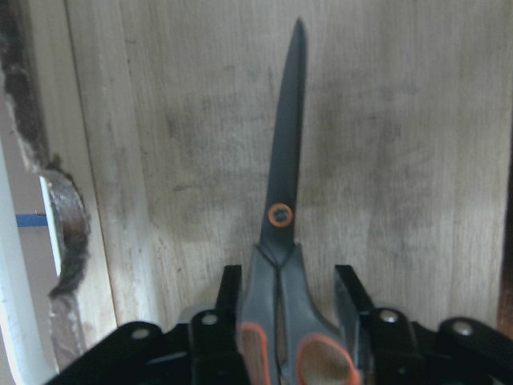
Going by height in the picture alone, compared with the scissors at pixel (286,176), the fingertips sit lower.
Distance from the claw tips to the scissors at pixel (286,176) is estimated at 4.7 cm.
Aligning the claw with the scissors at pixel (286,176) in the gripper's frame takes 0.1 cm to the left and 4.2 cm up.
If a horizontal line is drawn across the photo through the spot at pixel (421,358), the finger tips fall above it.
